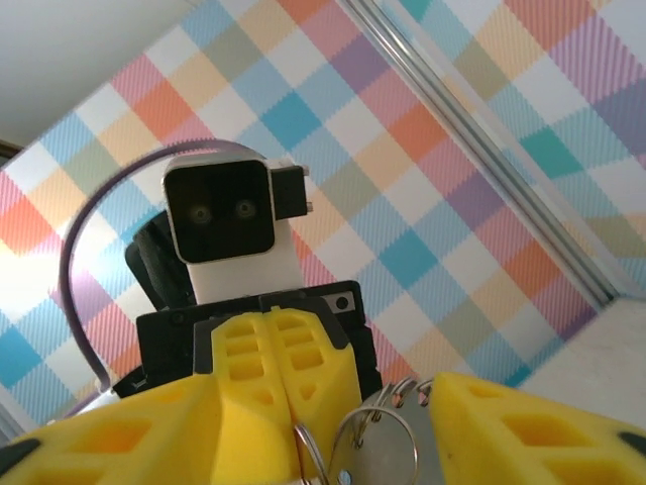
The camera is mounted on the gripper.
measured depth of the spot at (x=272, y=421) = 9.8 centimetres.
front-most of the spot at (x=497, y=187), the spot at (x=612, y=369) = The spot at (x=612, y=369).
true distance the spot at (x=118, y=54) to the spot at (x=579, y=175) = 202.7 centimetres.
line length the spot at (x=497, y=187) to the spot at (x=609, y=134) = 25.9 centimetres.
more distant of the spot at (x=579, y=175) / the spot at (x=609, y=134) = The spot at (x=579, y=175).
